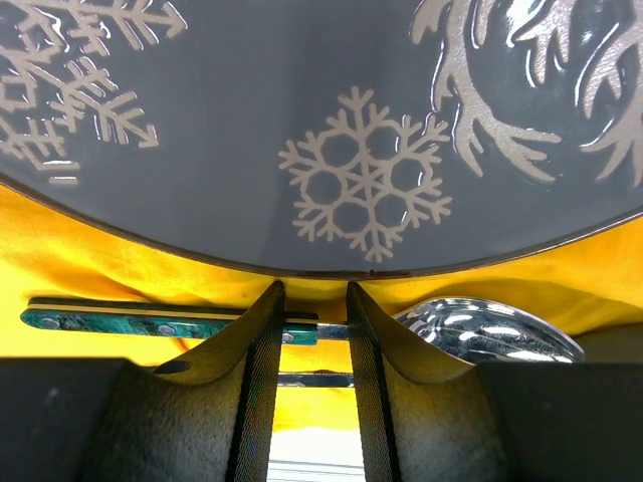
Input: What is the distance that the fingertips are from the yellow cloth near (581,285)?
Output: Roughly 8.9 centimeters.
